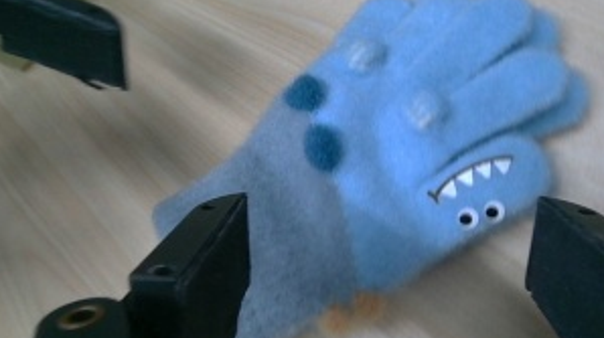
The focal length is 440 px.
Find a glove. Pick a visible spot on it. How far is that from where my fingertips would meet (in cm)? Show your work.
Where the fingertips would meet: pixel (380, 224), depth ≈ 11.2 cm
Glove: pixel (404, 150), depth ≈ 13.2 cm
Forward = object depth - fingertip depth = 13.2 - 11.2 = 2.0 cm
Right of the fingertips ≈ 0.9 cm
Down from the fingertips ≈ -2.0 cm
Straight-line distance = sqrt(forward^2 + right^2 + down^2) = sqrt(2.0^2 + 0.9^2 + (-2.0)^2) = 3.0 cm
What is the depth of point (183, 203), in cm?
13.1
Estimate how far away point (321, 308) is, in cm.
12.5
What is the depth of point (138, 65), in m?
0.214
